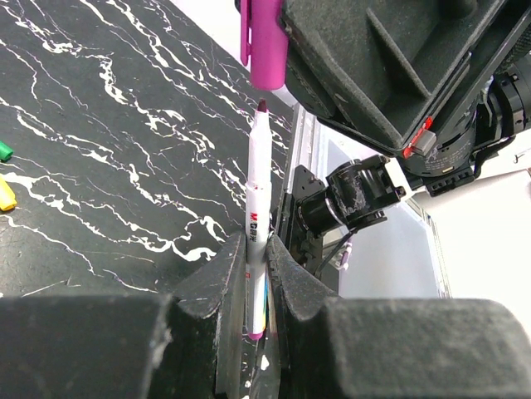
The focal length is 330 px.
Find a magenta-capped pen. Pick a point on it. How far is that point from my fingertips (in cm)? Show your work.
Where the fingertips would meet: pixel (255, 243), depth ~ 14.9 cm
Magenta-capped pen: pixel (268, 49), depth ~ 9.3 cm
Ahead = object depth - fingertip depth = 9.3 - 14.9 = -5.6 cm
Right of the fingertips ~ 0.4 cm
Down from the fingertips ~ -6.3 cm
Distance = sqrt(ahead**2 + right**2 + down**2) = sqrt((-5.6)**2 + 0.4**2 + (-6.3)**2) = 8.4 cm
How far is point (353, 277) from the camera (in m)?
0.55
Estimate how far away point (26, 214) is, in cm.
26.0
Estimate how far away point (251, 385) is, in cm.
33.3
